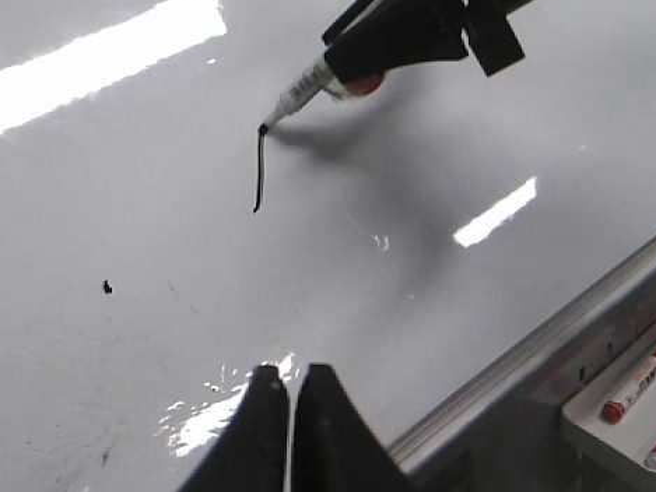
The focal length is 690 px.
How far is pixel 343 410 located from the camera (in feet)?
0.314

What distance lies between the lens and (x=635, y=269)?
0.482m

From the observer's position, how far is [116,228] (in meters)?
0.337

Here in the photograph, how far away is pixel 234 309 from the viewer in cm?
35.1

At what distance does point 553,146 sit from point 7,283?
0.359 metres

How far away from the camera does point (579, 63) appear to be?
523 millimetres

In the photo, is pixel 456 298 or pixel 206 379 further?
pixel 456 298

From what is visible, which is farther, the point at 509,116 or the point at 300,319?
the point at 509,116

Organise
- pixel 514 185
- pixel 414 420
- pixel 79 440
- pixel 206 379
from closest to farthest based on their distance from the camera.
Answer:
pixel 79 440 → pixel 206 379 → pixel 414 420 → pixel 514 185

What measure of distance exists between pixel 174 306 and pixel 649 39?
1.477ft

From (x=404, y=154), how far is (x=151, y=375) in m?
0.205

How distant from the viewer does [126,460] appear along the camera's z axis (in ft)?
1.014

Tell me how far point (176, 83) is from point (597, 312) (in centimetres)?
29.8

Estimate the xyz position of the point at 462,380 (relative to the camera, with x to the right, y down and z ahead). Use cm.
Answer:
(7.5, 7.5, 39.5)

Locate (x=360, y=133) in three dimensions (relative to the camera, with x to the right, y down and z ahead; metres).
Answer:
(0.020, -0.069, 0.420)

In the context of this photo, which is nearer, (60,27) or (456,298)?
(60,27)

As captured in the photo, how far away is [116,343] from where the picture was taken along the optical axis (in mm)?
322

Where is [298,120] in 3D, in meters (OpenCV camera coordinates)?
(-0.017, -0.074, 0.404)

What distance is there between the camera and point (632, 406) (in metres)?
0.582

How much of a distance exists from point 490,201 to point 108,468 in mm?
275

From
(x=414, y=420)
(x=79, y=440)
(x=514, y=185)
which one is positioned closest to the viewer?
(x=79, y=440)

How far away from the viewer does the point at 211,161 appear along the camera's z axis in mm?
371

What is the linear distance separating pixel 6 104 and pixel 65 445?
0.546 ft
